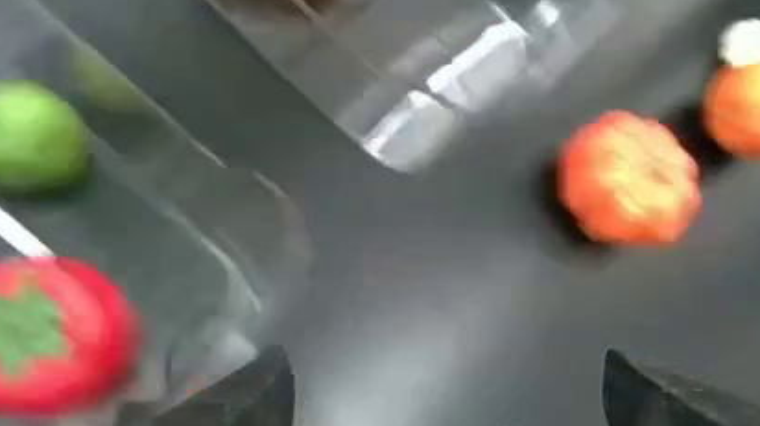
1. Which vertical rule-of-thirds line is the red toy tomato @ (x=34, y=340) farther from: left or right?
Right.
2. If this photo were flipped horizontally, which side would the red toy tomato @ (x=34, y=340) be on, left or right?
Right.
